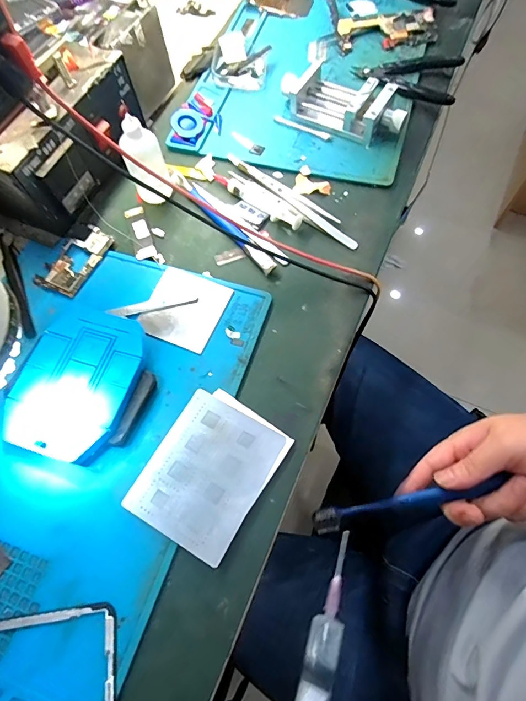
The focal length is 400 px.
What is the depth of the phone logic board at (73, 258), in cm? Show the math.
Edges: (99, 228), (51, 290)
True size across the line of sight ≈ 7.4 cm
Apparent size = √((99 - 51)² + (290 - 228)²) = 78 px
Distance = focal length · true size / apparent size = 400 · 7.4 / 78 = 37.9 cm
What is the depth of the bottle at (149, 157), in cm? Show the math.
Edges: (128, 112), (159, 204)
True size across the line of sight ≈ 9.1 cm
Apparent size = √((159 - 128)² + (204 - 112)²) = 97 px
Distance = focal length · true size / apparent size = 400 · 9.1 / 97 = 37.5 cm
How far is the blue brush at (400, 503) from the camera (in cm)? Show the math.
Edges: (313, 522), (509, 478)
True size across the line of sight ≈ 16.6 cm
Apparent size = √((509 - 313)² + (522 - 478)²) = 201 px
Distance = focal length · true size / apparent size = 400 · 16.6 / 201 = 33.0 cm
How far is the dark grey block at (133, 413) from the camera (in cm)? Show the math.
Edges: (152, 373), (115, 446)
True size across the line of sight ≈ 6.4 cm
Apparent size = √((152 - 115)² + (446 - 373)²) = 82 px
Distance = focal length · true size / apparent size = 400 · 6.4 / 82 = 31.2 cm
